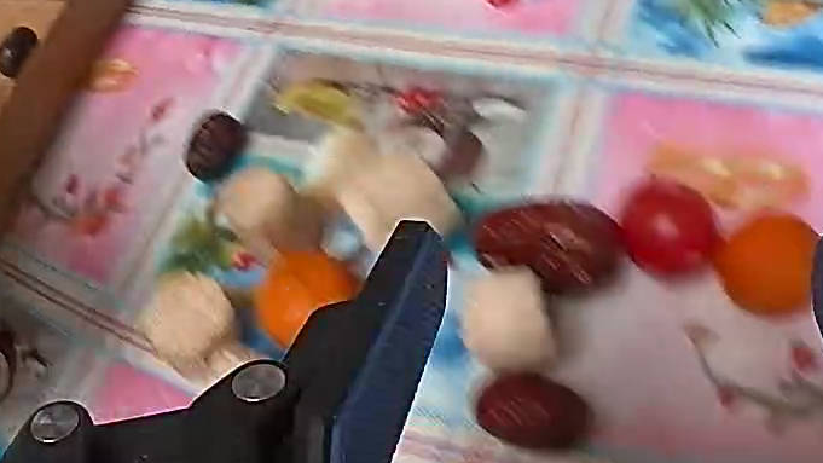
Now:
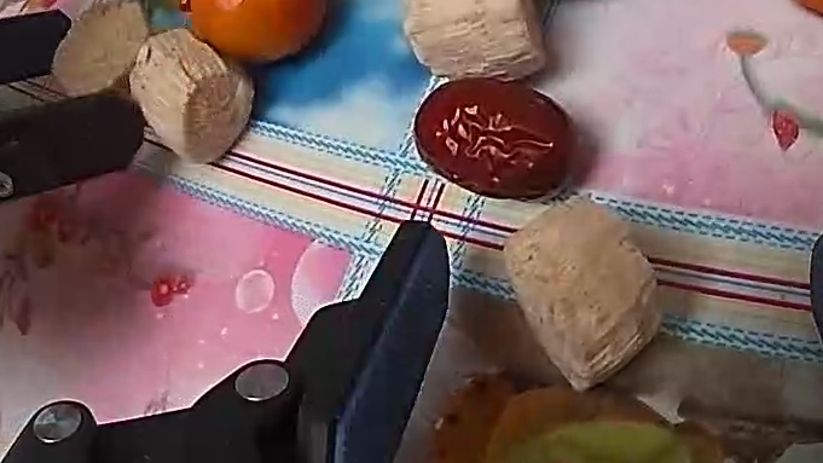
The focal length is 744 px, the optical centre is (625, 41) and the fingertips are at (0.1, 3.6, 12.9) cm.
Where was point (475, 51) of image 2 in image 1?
[516, 358]
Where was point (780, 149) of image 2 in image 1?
[725, 411]
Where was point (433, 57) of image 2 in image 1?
[485, 360]
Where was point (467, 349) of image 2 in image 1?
out of view
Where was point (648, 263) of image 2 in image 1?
out of view
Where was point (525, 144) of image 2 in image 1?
[551, 416]
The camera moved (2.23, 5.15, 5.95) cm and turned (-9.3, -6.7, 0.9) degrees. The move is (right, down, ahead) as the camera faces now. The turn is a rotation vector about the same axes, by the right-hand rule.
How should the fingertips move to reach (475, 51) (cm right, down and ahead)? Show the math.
Match in image 1: (516, 358)
Lens distortion: too large to triangulate
Estimated depth ≈ 13.8 cm
Right of the camera = (x - centre x) * depth / focal length = (475 - 625) * 13.8 / 744 = -2.8 cm
Down from the camera = (y - centre y) * depth / focal length = (51 - 41) * 13.8 / 744 = 0.2 cm
From the fingertips = (right, down, depth) - fingertips = (-2.8, 0.2, 13.8) - (0.1, 3.6, 12.9) = (-2.9, -3.4, 0.9) cm
Would the fingertips close on that exact spot? no
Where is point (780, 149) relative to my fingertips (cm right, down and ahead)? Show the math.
Match in image 1: (725, 411)
Lens distortion: too large to triangulate
Estimated depth ≈ 13.9 cm
Right of the camera = (x - centre x) * depth / focal length = (780 - 625) * 13.9 / 744 = 2.9 cm
Down from the camera = (y - centre y) * depth / focal length = (149 - 41) * 13.9 / 744 = 2.0 cm
From the fingertips = (right, down, depth) - fingertips = (2.9, 2.0, 13.9) - (0.1, 3.6, 12.9) = (2.8, -1.6, 1.0) cm
Would the fingertips close on that exact spot? maybe
